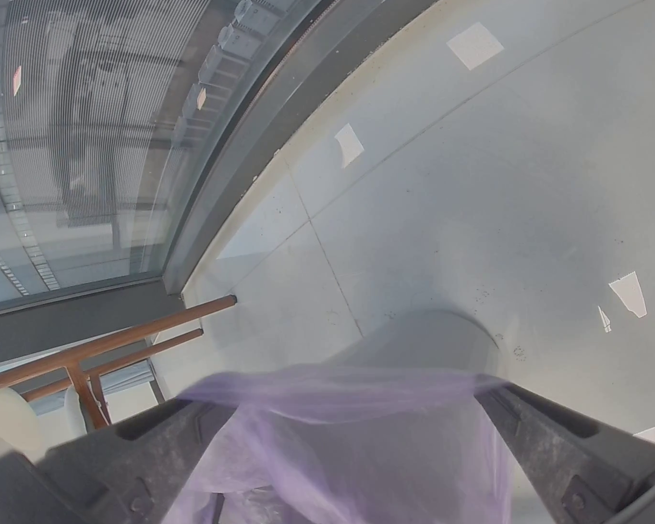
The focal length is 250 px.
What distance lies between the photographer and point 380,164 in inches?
11.14

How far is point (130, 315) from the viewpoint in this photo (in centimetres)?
73.6

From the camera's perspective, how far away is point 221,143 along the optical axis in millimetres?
401

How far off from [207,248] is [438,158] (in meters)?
0.590

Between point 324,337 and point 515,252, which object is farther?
point 324,337

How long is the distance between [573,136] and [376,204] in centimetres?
22.9

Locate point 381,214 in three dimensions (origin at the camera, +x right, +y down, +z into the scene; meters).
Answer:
(0.065, -0.058, 0.296)

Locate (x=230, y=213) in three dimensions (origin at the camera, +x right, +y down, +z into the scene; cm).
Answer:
(-20.9, -10.3, 51.6)

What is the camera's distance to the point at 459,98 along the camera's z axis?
0.687 feet

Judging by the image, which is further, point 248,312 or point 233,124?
point 248,312

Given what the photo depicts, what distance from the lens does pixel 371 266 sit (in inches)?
12.50

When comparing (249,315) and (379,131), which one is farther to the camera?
(249,315)

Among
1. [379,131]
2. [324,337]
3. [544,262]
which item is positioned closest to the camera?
[544,262]

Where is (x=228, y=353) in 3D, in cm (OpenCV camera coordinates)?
(-28.6, 26.0, 67.5)

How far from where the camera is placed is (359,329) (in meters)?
0.348

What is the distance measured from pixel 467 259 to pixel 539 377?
0.162 m

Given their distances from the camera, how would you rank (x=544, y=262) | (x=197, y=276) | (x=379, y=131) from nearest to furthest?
(x=544, y=262) < (x=379, y=131) < (x=197, y=276)

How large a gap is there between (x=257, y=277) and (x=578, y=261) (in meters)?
0.499

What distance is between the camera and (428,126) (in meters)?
0.237

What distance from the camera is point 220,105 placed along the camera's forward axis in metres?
0.361

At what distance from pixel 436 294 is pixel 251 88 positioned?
0.392 metres

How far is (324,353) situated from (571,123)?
0.450m

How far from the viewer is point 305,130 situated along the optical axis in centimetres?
34.6
